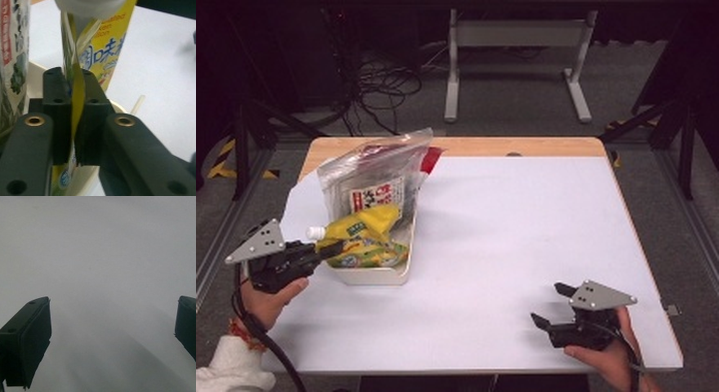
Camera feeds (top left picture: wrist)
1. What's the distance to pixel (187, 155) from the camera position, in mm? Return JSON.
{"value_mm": 269}
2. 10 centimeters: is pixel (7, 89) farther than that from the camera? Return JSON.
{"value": true}
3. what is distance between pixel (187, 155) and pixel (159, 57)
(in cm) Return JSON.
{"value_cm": 22.3}
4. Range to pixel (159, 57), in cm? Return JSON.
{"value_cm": 44.3}
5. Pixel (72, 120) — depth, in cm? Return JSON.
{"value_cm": 9.0}
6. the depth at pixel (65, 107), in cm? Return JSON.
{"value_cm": 8.6}
